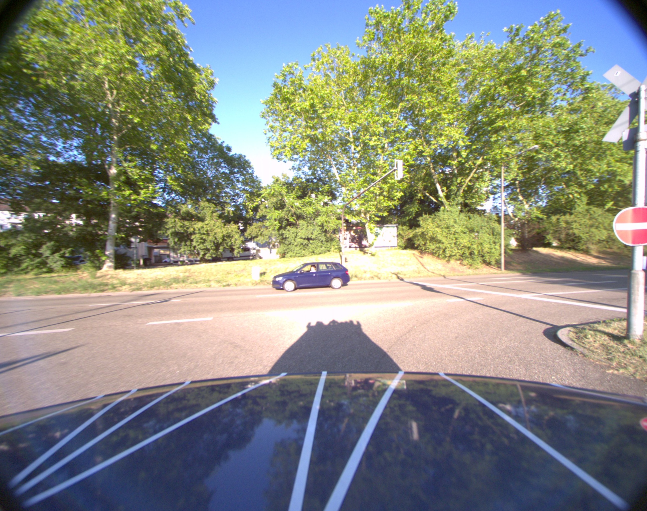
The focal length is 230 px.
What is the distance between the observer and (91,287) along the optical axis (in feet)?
39.9

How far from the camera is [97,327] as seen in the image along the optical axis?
236 inches

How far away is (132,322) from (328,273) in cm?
794

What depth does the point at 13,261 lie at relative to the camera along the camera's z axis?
64.3 feet

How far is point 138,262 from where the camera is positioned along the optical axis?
37053 mm

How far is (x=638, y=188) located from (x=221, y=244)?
1797 inches

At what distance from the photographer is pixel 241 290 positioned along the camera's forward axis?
13331 millimetres

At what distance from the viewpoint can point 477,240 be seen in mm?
20444

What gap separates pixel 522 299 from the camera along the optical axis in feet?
28.2

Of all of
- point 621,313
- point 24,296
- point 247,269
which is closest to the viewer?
point 621,313

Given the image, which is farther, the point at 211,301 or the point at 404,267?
the point at 404,267

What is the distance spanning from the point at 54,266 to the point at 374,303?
29.7 m

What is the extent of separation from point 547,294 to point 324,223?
1605 cm

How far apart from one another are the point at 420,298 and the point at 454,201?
18.7 metres

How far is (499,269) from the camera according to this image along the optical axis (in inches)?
841

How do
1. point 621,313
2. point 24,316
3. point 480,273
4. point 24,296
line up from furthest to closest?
point 480,273
point 24,296
point 24,316
point 621,313

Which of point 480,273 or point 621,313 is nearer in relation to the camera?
point 621,313

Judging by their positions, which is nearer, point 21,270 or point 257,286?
point 257,286

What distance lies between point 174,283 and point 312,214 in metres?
12.9

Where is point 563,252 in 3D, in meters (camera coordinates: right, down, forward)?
(29.65, -0.74, 28.17)

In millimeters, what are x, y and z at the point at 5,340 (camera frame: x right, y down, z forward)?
(-7125, 1837, 5073)

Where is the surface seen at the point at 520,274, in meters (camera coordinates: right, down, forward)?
(16.14, 1.39, 18.74)

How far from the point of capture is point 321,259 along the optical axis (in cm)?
2049
